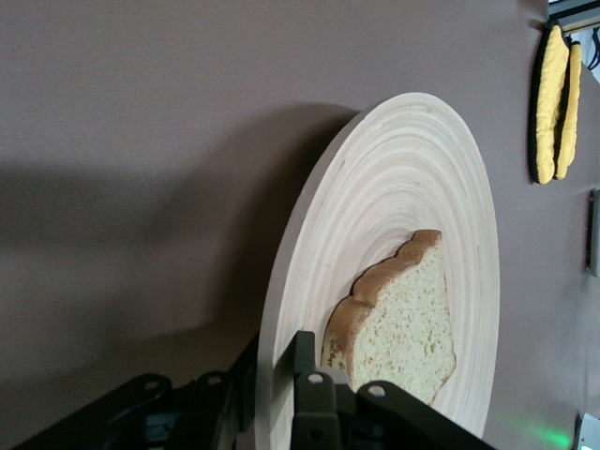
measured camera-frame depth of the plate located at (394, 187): 23.0 centimetres.
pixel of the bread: (397, 328)
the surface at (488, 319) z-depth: 33.2 centimetres.
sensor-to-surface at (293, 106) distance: 20.6 centimetres.
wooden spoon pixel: Wooden spoon not visible.
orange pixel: No orange in this image.
